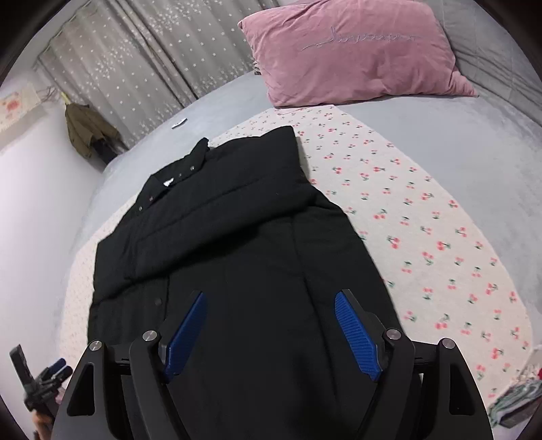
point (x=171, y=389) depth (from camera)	17.9 cm
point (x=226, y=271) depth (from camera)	26.0 cm
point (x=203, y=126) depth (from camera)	69.3 cm
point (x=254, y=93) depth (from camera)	71.4 cm
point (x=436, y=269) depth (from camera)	17.3 cm
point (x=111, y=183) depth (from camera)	93.8 cm
